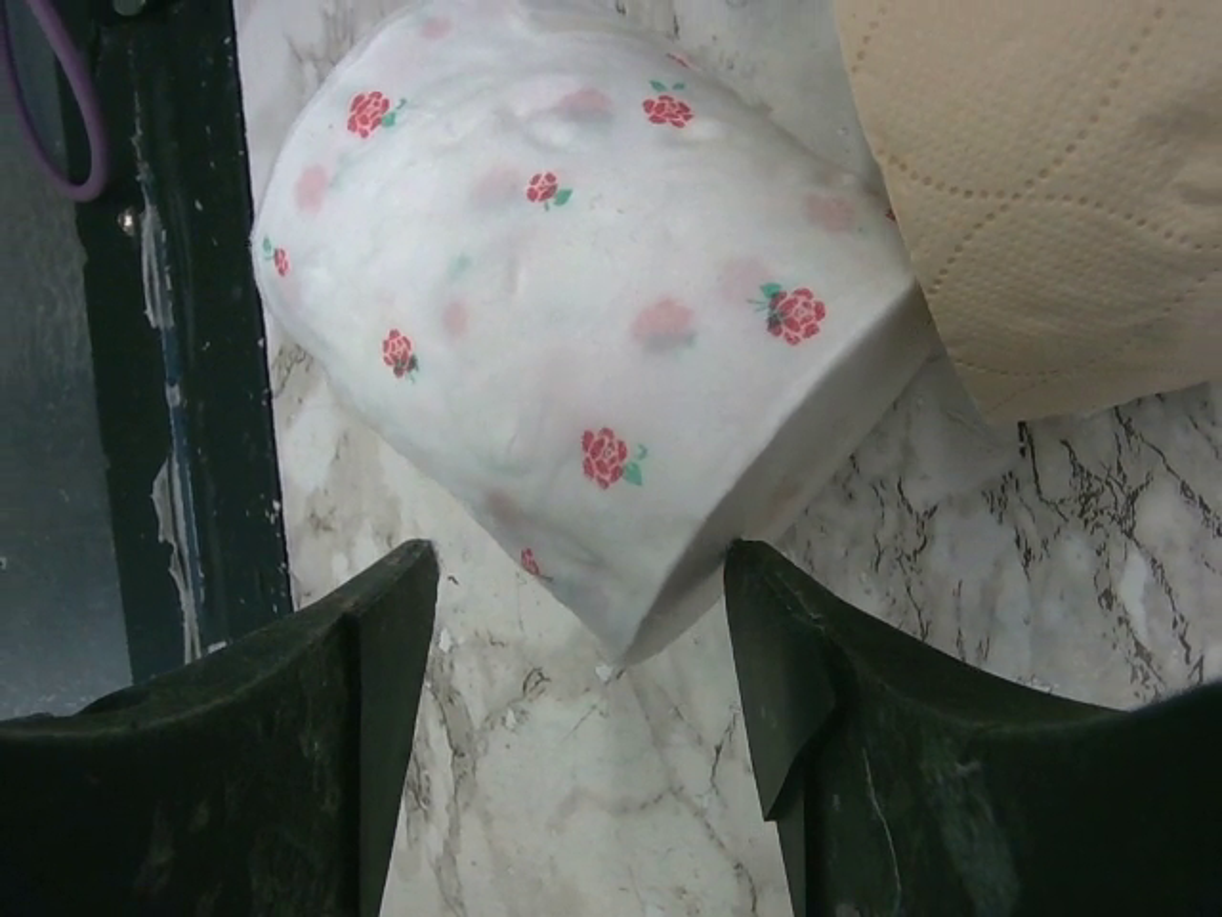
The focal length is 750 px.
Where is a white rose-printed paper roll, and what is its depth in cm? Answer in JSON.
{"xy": [573, 306], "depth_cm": 12.0}
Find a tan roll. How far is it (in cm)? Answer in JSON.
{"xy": [1051, 191], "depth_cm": 9.1}
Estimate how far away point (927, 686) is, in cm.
7.6
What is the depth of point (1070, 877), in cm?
4.7
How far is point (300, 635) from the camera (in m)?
0.095
